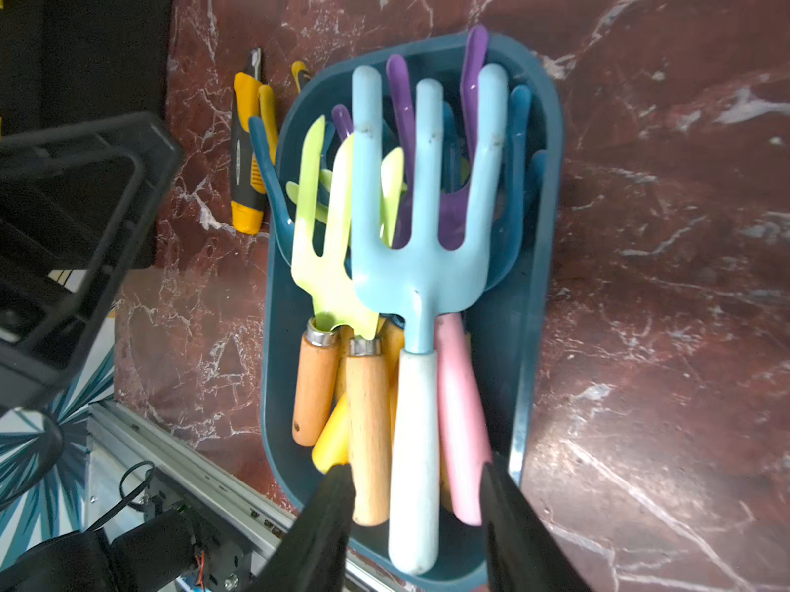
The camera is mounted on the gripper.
Input: I'd like to know the vertical offset, gripper frame, from my fingers' line to the dark teal plastic storage box at (430,54). Measure in inches.
Output: 4.3 inches up.
Input: How far is the dark teal plastic storage box at (430,54) in front of your fingers, counting only the gripper's forward direction? Measure in inches.
Output: About 4.8 inches.
